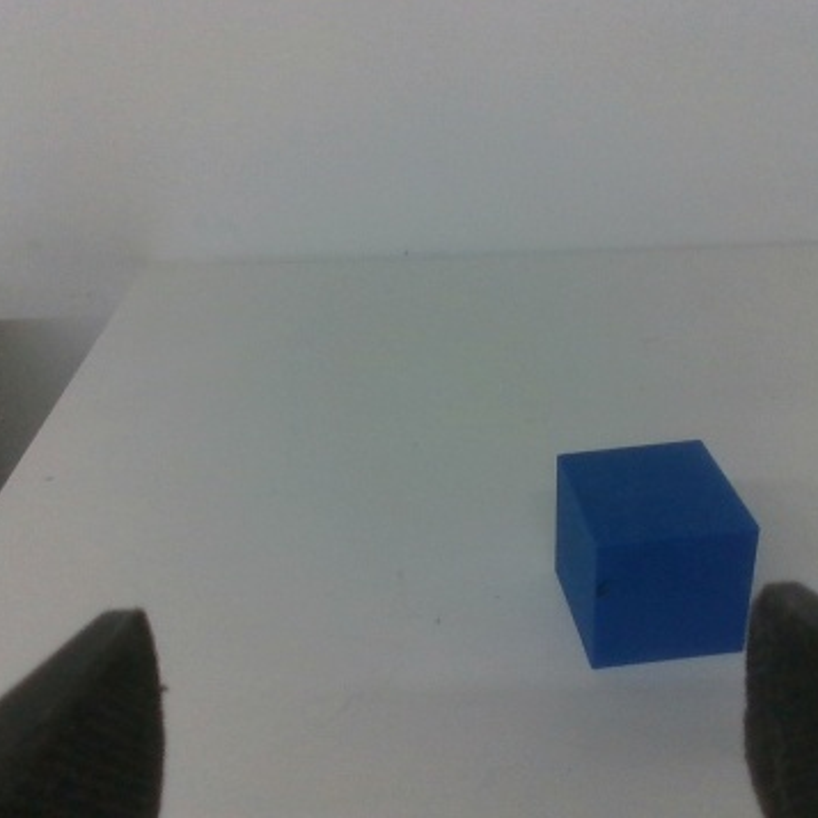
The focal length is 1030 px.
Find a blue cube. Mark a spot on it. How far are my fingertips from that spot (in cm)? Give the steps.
Where the fingertips would meet: pixel (470, 659), depth ≈ 11.9 cm
Blue cube: pixel (658, 528), depth ≈ 31.0 cm
Forward = object depth - fingertip depth = 31.0 - 11.9 = 19.1 cm
Right of the fingertips ≈ 6.2 cm
Down from the fingertips ≈ 0.7 cm
Straight-line distance = sqrt(forward^2 + right^2 + down^2) = sqrt(19.1^2 + 6.2^2 + 0.7^2) = 20.1 cm
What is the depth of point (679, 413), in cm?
46.7
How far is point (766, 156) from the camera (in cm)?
60.7
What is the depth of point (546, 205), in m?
0.626
